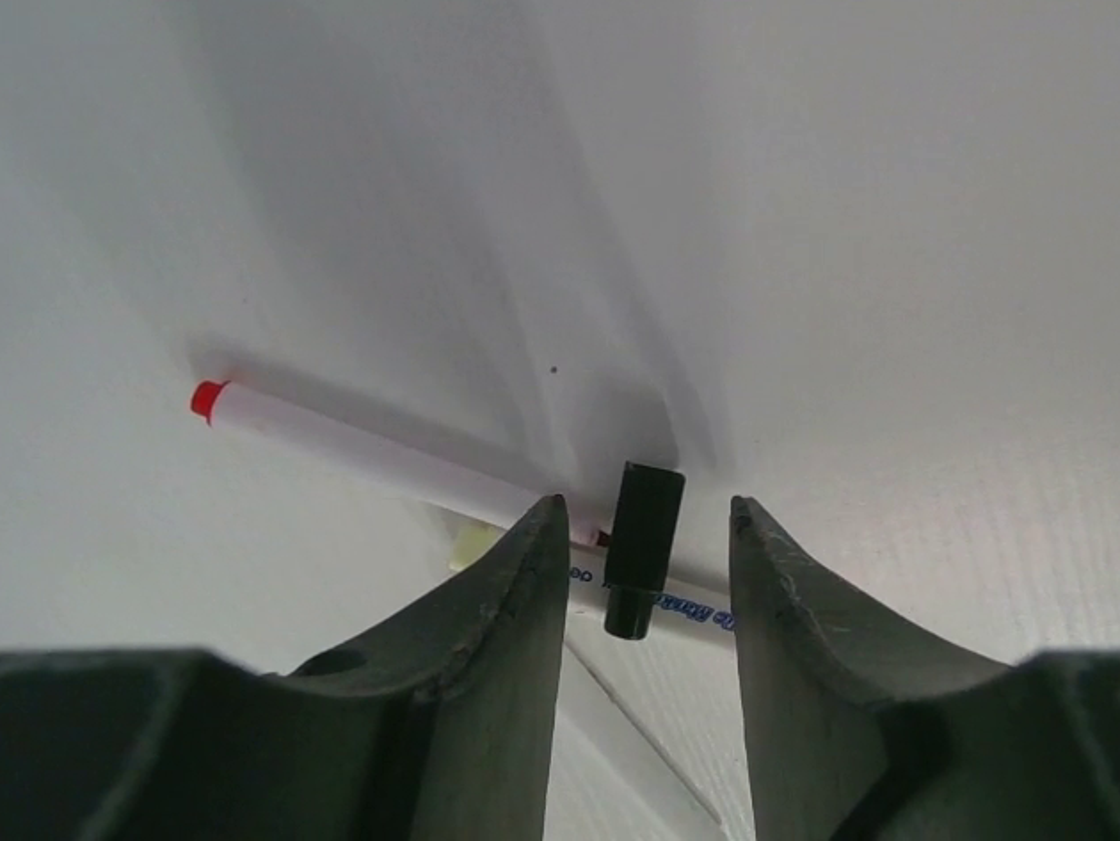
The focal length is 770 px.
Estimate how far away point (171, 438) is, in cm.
15.6
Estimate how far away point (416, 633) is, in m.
0.08
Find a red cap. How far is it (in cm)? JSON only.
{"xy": [210, 388], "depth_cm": 14.8}
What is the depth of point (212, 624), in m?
0.17
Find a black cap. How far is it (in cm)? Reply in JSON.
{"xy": [649, 498], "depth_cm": 14.6}
